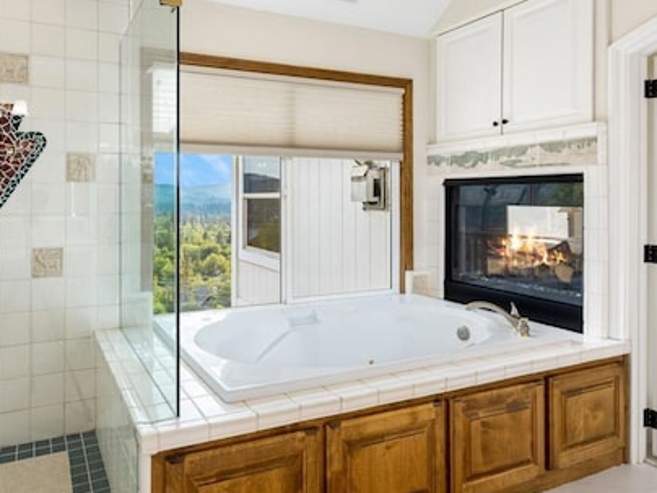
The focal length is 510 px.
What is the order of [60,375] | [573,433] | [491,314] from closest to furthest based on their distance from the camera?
[60,375] < [573,433] < [491,314]

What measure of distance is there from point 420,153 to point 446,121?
0.27 metres

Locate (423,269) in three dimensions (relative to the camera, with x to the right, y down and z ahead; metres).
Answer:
(0.64, 0.16, 3.68)

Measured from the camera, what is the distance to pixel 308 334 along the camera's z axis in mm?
2945

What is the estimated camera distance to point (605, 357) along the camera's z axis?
263 cm

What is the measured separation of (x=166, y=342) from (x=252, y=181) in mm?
2145

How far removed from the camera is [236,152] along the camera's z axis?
2912mm

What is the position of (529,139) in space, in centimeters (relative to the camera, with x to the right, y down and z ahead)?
(110, -60, 300)

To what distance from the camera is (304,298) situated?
3433 mm

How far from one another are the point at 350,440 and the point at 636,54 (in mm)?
2267

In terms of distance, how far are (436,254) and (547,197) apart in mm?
851

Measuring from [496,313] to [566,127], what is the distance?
1058mm

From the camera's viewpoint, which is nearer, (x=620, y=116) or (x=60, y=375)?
(x=60, y=375)

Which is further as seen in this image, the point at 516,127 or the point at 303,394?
the point at 516,127

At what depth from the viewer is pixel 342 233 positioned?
3.75 metres

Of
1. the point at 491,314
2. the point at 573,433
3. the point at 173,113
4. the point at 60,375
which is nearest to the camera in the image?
the point at 173,113

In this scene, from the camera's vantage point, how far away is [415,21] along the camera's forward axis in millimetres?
3413

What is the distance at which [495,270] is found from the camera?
3.39 meters

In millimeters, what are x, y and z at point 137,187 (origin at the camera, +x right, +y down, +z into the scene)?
(-698, -214, 1759)

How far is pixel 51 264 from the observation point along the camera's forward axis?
1.74 metres

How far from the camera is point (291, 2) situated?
2960mm

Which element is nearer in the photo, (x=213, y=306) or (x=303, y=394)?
(x=303, y=394)

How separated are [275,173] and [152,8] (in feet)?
6.16
